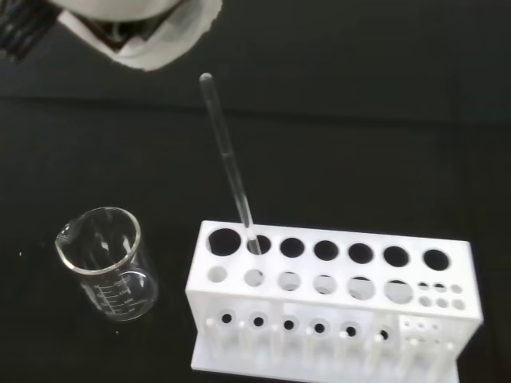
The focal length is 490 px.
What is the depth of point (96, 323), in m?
0.47
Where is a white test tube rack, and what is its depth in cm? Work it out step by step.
Position in the image: (335, 306)
Endpoints: (187, 295), (481, 319)
Span in the image = √((481 − 187)² + (319 − 295)²) = 295 px
Physical span ≈ 22.2 cm
Distance = focal length × physical span / span in the image = 490 × 22.2 / 295 = 36.9 cm
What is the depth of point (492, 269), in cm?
48.0
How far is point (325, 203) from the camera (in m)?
0.54
